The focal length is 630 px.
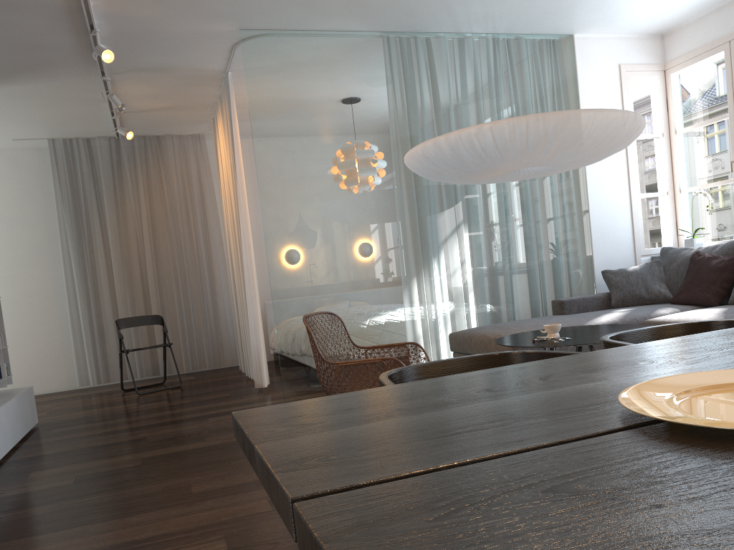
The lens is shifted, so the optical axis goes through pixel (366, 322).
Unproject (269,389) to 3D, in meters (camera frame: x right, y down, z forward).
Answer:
(-0.89, 0.60, 5.75)

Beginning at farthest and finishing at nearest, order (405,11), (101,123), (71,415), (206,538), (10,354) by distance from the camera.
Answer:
(10,354) → (101,123) → (71,415) → (405,11) → (206,538)

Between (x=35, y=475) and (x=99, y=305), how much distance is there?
151 inches

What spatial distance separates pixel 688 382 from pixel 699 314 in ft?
11.6

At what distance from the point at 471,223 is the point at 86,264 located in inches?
171

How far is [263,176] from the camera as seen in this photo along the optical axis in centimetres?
467

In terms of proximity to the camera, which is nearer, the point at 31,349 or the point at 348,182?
the point at 348,182

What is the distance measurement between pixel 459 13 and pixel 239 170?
216 cm

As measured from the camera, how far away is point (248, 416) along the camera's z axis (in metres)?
1.09

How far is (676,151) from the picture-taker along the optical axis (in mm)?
5759

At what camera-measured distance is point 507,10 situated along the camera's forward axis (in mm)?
4786

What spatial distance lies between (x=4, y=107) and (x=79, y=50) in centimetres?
158

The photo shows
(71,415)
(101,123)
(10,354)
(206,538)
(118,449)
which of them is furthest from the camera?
(10,354)

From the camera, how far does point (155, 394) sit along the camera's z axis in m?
6.23

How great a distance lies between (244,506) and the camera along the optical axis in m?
2.66

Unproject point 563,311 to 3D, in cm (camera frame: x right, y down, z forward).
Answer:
(158, -9, 509)

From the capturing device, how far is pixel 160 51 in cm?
484

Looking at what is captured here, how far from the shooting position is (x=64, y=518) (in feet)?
9.09

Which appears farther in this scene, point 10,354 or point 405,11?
point 10,354

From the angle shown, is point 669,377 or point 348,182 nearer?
point 669,377

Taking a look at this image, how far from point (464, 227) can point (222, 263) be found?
11.2 ft

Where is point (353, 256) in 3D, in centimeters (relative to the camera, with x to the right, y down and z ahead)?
(-10, -52, 490)

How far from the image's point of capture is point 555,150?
351 centimetres
